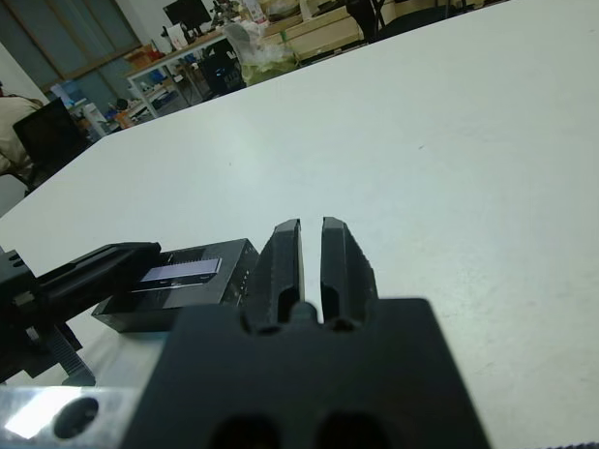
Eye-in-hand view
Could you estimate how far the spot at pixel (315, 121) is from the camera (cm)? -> about 38.3 centimetres
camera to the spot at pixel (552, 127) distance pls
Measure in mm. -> about 210 millimetres
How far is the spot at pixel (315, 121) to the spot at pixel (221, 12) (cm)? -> about 403.0 centimetres
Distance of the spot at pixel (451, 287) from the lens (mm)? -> about 148 millimetres
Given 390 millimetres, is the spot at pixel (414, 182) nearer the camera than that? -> yes
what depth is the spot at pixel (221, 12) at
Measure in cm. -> about 350.9 centimetres
